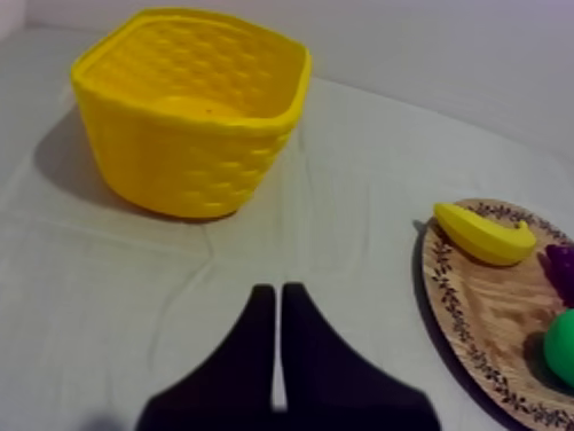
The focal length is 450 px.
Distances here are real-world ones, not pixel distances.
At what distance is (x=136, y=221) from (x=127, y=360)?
0.437 ft

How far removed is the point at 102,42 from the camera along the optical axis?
370 mm

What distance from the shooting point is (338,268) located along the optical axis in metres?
0.389

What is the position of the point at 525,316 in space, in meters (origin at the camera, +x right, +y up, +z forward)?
(0.247, -0.104, 0.402)

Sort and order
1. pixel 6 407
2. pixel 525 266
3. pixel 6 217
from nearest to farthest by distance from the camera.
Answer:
pixel 6 407 → pixel 6 217 → pixel 525 266

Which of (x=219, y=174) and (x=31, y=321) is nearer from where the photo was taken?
(x=31, y=321)

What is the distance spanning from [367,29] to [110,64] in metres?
0.403

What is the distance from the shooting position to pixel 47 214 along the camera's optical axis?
13.52 inches

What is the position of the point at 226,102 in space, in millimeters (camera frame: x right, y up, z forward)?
(-73, 136, 519)

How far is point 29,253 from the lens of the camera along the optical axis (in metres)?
0.310

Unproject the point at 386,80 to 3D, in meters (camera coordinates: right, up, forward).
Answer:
(0.161, 0.216, 0.679)

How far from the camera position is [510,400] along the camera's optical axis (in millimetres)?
309

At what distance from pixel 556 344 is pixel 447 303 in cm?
11.5

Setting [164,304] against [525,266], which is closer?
[164,304]

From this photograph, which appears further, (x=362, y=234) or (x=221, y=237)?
(x=362, y=234)

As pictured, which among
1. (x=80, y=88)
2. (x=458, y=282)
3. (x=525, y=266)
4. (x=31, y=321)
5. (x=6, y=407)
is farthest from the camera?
(x=525, y=266)

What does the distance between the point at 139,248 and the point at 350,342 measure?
0.184m

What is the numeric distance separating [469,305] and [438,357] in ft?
0.234

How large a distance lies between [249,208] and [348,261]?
105mm

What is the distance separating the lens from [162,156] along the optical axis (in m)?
0.320

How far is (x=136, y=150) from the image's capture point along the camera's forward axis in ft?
1.049

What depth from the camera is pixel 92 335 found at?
27.8cm

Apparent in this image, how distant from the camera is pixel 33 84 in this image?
476 mm
